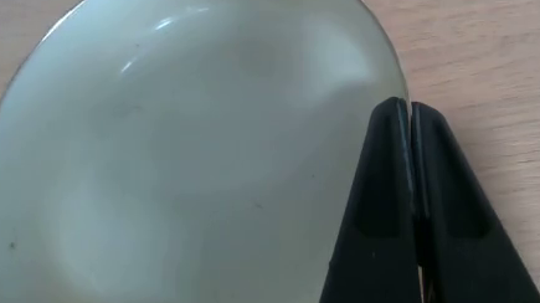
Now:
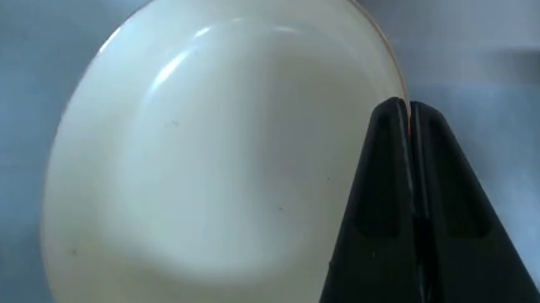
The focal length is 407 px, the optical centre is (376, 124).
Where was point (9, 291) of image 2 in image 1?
out of view
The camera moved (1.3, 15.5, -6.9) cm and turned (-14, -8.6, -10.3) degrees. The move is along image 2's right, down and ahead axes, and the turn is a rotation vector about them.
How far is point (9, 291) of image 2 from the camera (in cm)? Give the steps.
Same point in image 1: out of view, so can't triangulate
Estimated depth ≈ 59.0 cm
